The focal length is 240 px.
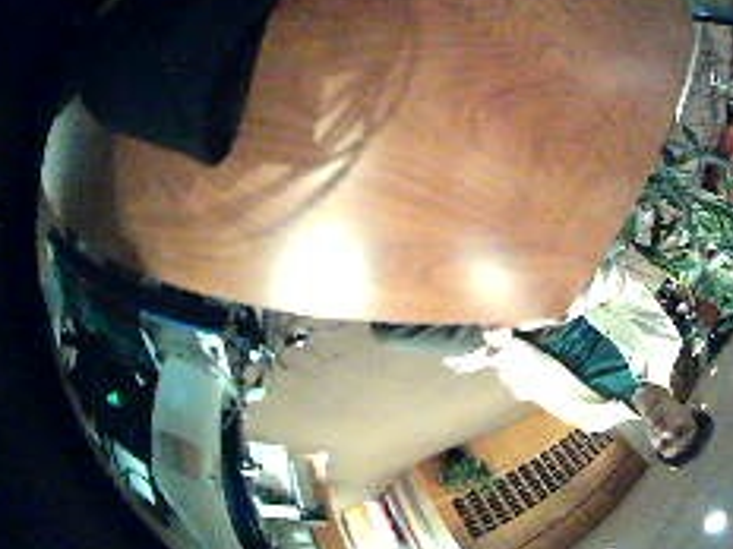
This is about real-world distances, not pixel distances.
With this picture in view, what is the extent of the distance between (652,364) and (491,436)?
443.9 centimetres

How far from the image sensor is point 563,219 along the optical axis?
180mm

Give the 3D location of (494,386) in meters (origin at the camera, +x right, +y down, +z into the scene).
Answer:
(1.311, 1.334, 2.323)

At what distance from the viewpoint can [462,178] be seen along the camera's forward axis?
149mm

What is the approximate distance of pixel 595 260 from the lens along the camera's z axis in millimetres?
229

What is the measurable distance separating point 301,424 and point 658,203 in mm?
2665

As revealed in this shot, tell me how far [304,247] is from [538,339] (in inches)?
28.41

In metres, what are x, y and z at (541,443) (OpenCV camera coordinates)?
(2.815, 3.412, 3.169)

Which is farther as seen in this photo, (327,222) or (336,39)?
(327,222)

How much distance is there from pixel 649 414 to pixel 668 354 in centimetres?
19.4

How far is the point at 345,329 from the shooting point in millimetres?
1355

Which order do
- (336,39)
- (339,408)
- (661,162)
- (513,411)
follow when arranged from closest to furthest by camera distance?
(336,39) < (661,162) < (339,408) < (513,411)

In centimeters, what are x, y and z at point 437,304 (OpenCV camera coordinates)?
(6.6, 3.0, 22.3)

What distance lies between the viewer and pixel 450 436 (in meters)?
3.08

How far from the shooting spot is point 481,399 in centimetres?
243.9

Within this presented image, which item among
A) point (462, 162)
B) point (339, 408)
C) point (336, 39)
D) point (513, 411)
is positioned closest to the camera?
point (336, 39)

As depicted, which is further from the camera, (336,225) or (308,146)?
(336,225)

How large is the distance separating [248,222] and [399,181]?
0.341 ft

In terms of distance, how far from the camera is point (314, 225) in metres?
0.16

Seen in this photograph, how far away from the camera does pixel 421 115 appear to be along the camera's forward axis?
0.12 m

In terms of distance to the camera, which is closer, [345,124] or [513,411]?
[345,124]

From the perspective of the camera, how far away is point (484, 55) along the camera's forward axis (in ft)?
0.32

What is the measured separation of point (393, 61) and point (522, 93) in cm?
9.6
